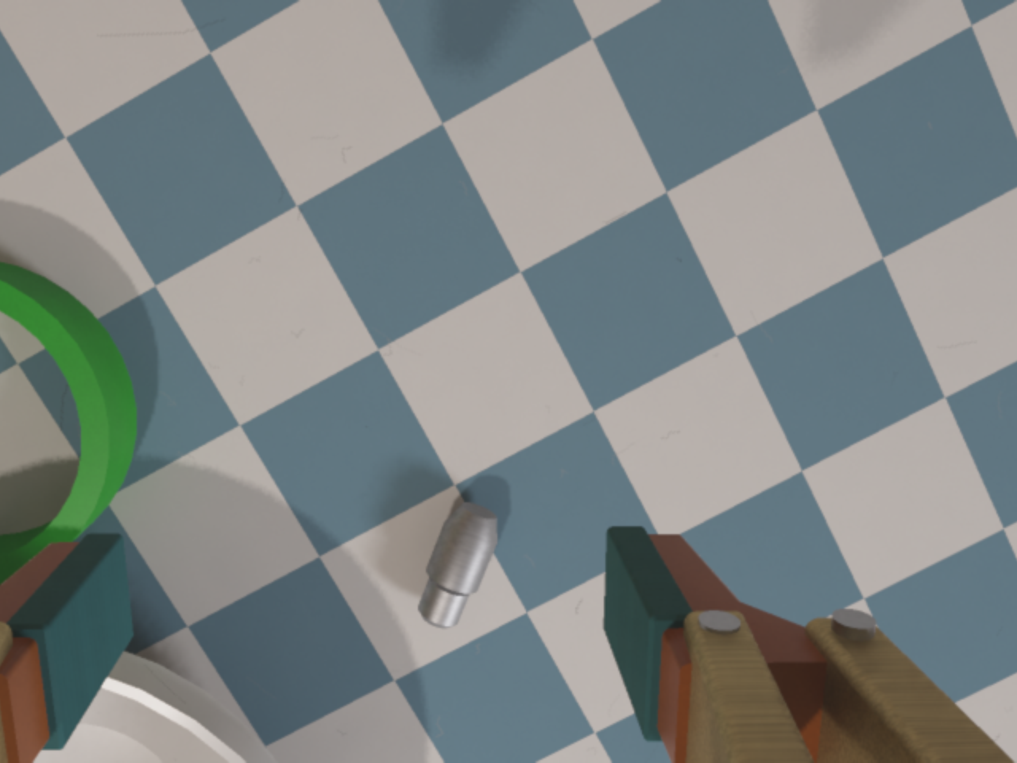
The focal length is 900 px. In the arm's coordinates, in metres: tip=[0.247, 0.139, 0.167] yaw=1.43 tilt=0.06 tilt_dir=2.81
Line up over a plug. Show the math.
Plug: pixel (458, 563)
Where the gripper would land: (393, 396)
Gap right in the picture ≈ 0.019 m
Gap up in the picture ≈ -0.046 m
Picture right, in the arm's axes = (cos(yaw), sin(yaw)) = (cos(1.43), sin(1.43)) = (0.140, 0.990)
Picture up, in the arm's axes = (-sin(yaw), cos(yaw)) = (-0.990, 0.140)
Move = gap right × picture right + gap up × picture up = 0.019 × (0.140, 0.990) + (-0.046) × (-0.990, 0.140) = (0.048, 0.012) m
Target = tip + move = (0.247, 0.139) + (0.048, 0.012) = (0.295, 0.151) m
Length of the move = √(0.048² + 0.012²) = 0.049 m
Lined up to begin with (within 0.02 m)? 0.049 ≥ 0.02, so no
